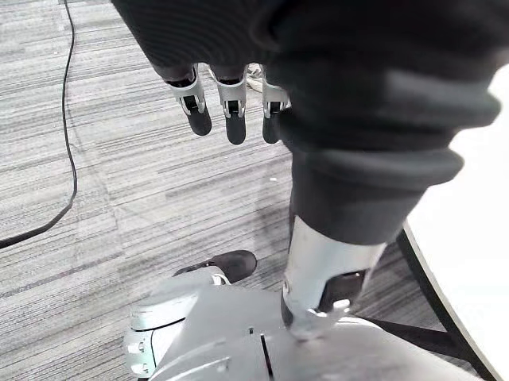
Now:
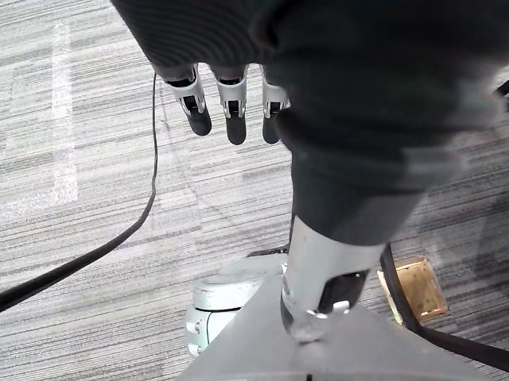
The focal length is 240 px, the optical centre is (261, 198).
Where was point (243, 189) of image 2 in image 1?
[167, 208]
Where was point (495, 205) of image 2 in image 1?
hidden
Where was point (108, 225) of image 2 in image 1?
[12, 264]
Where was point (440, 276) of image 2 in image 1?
hidden
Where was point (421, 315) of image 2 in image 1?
hidden
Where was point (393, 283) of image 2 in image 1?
hidden
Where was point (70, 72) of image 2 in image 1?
out of view
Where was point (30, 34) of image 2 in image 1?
out of view
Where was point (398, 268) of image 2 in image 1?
hidden
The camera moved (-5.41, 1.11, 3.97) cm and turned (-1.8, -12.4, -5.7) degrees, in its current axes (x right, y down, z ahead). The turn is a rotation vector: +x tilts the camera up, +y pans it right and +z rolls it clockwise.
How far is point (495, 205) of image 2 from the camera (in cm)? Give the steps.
Match in image 1: hidden, so can't triangulate
Estimated depth ≈ 57.4 cm
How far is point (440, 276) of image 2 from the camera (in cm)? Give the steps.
Match in image 1: hidden, so can't triangulate
Estimated depth ≈ 53.0 cm
